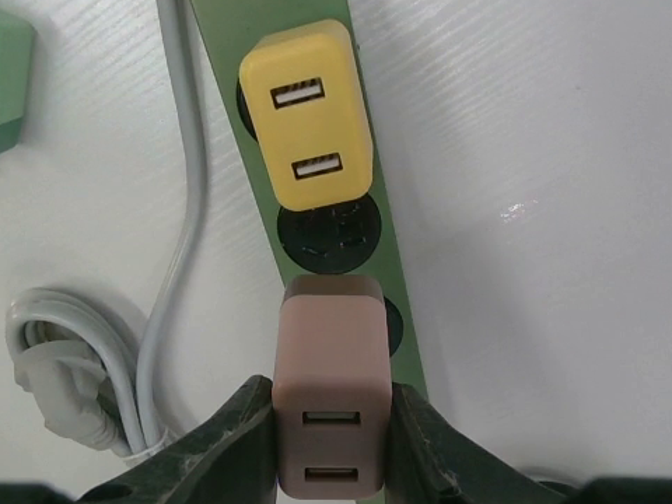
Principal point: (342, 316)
Along the camera axes (x right, y up, z backward), how far is the green power strip from the camera in each direction? Give signed values in meters. (0.019, 0.026, -0.199)
